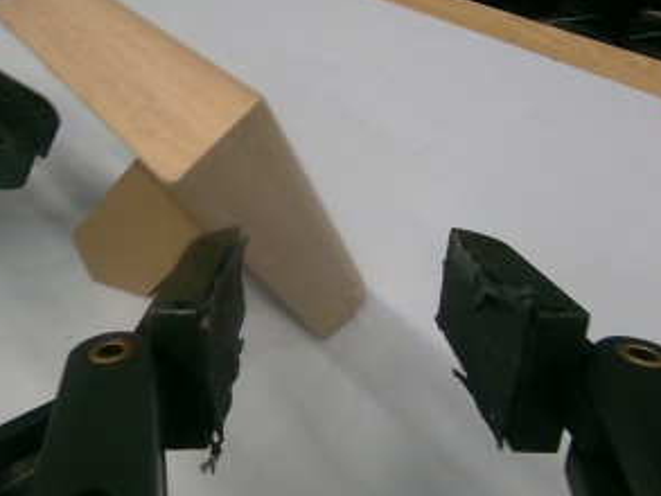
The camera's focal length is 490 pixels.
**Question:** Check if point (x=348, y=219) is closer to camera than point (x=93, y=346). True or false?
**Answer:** False.

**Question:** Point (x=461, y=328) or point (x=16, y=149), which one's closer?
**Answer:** Point (x=461, y=328).

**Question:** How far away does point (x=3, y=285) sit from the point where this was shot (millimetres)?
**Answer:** 214 mm.

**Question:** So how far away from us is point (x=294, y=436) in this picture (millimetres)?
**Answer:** 175 mm.

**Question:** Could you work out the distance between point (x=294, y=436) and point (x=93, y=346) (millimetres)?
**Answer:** 123 mm.

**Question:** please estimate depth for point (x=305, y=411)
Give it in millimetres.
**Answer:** 181 mm.

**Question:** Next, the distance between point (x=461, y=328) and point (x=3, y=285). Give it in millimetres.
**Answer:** 212 mm.

